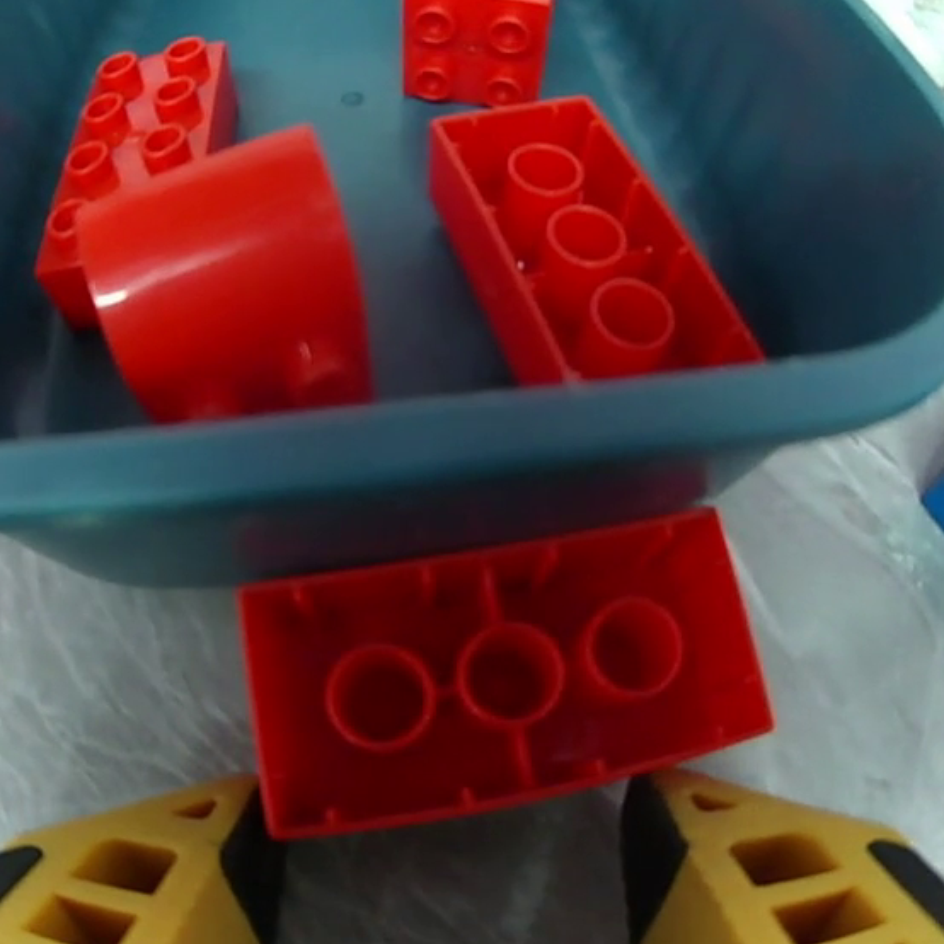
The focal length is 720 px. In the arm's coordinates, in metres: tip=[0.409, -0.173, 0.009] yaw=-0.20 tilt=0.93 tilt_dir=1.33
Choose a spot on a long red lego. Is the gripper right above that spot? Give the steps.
Long red lego: pixel (505, 672)
Spot straight below the gripper: (475, 800)
Gap right in the picture ~ 0.001 m
Gap up in the picture ~ 0.015 m
Picture right, in the arm's axes = (cos(yaw), sin(yaw)) = (cos(-0.20), sin(-0.20)) = (0.980, -0.199)
Picture up, in the arm's axes = (-sin(yaw), cos(yaw)) = (0.199, 0.980)
Move = gap right * picture right + gap up * picture up = 0.001 * (0.980, -0.199) + 0.015 * (0.199, 0.980) = (0.004, 0.015) m
New position = tip + move = (0.409, -0.173) + (0.004, 0.015) = (0.413, -0.158) m
Length of the move = sqrt(0.004**2 + 0.015**2) = 0.016 m
Lined up (within 0.02 m)? 0.016 < 0.02, so yes
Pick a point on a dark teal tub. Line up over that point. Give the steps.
Dark teal tub: pixel (17, 486)
Spot straight below the gripper: (475, 800)
Gap right in the picture ~ -0.039 m
Gap up in the picture ~ 0.022 m
Picture right, in the arm's axes = (cos(yaw), sin(yaw)) = (cos(-0.20), sin(-0.20)) = (0.980, -0.199)
Picture up, in the arm's axes = (-sin(yaw), cos(yaw)) = (0.199, 0.980)
Move = gap right * picture right + gap up * picture up = -0.039 * (0.980, -0.199) + 0.022 * (0.199, 0.980) = (-0.034, 0.029) m
New position = tip + move = (0.409, -0.173) + (-0.034, 0.029) = (0.375, -0.144) m
Length of the move = sqrt((-0.034)**2 + 0.029**2) = 0.045 m
Lined up before moving (within 0.02 m)? 0.045 >= 0.02, so no
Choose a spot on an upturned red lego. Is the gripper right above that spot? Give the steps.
Upturned red lego: pixel (587, 249)
Spot straight below the gripper: (475, 800)
Gap right in the picture ~ 0.018 m
Gap up in the picture ~ 0.083 m
Picture right, in the arm's axes = (cos(yaw), sin(yaw)) = (cos(-0.20), sin(-0.20)) = (0.980, -0.199)
Picture up, in the arm's axes = (-sin(yaw), cos(yaw)) = (0.199, 0.980)
Move = gap right * picture right + gap up * picture up = 0.018 * (0.980, -0.199) + 0.083 * (0.199, 0.980) = (0.034, 0.078) m
New position = tip + move = (0.409, -0.173) + (0.034, 0.078) = (0.443, -0.095) m
Length of the move = sqrt(0.034**2 + 0.078**2) = 0.085 m
Lined up (within 0.02 m)? 0.085 >= 0.02, so no
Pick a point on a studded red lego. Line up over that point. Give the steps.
Studded red lego: pixel (138, 103)
Spot straight below the gripper: (475, 800)
Gap right in the picture ~ -0.071 m
Gap up in the picture ~ 0.124 m
Picture right, in the arm's axes = (cos(yaw), sin(yaw)) = (cos(-0.20), sin(-0.20)) = (0.980, -0.199)
Picture up, in the arm's axes = (-sin(yaw), cos(yaw)) = (0.199, 0.980)
Move = gap right * picture right + gap up * picture up = -0.071 * (0.980, -0.199) + 0.124 * (0.199, 0.980) = (-0.045, 0.136) m
New position = tip + move = (0.409, -0.173) + (-0.045, 0.136) = (0.364, -0.037) m
Length of the move = sqrt((-0.045)**2 + 0.136**2) = 0.143 m
Lined up before moving (within 0.02 m)? 0.143 >= 0.02, so no
